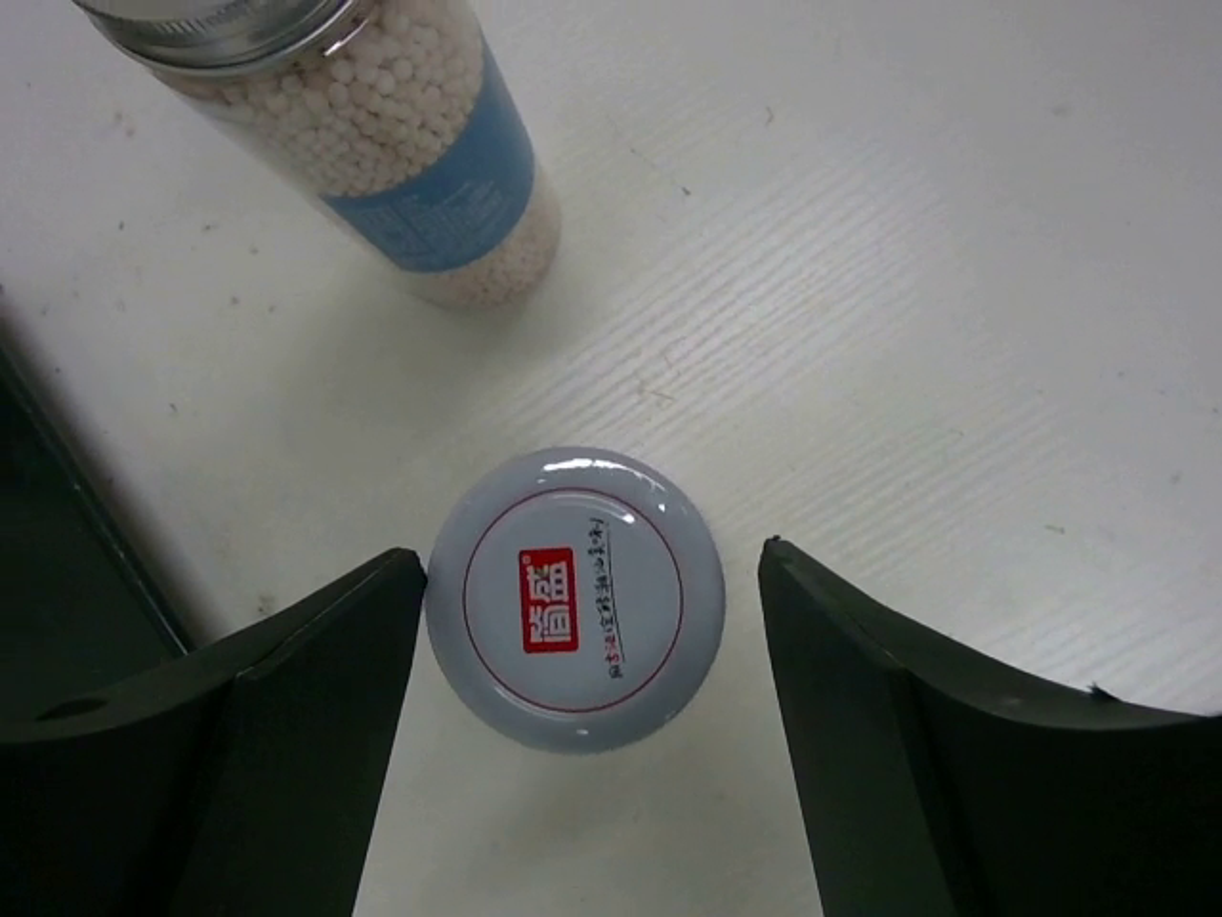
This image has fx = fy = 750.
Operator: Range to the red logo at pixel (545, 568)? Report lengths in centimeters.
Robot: 14.7
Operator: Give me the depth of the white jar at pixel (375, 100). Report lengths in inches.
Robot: 5.4
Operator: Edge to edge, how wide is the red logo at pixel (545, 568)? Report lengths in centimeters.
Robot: 1.0
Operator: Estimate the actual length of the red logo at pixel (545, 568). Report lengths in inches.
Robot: 0.8
